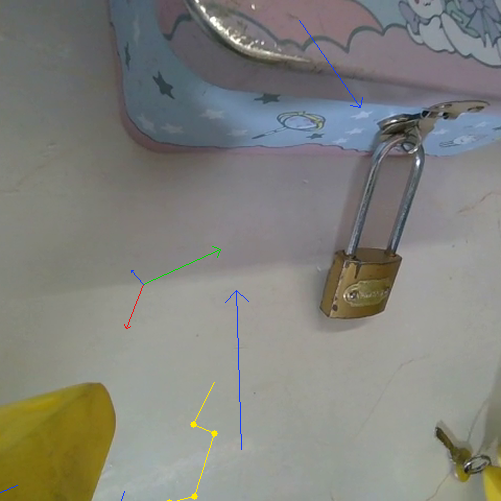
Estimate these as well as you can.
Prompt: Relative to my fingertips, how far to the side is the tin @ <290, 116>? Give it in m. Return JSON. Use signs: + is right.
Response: {"right_m": -0.008}

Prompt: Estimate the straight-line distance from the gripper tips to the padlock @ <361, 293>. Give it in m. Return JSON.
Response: {"result_m": 0.072}

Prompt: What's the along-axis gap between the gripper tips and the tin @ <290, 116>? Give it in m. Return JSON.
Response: {"result_m": 0.054}

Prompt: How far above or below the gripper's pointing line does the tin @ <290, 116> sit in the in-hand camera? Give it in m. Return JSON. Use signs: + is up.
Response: {"up_m": 0.055}

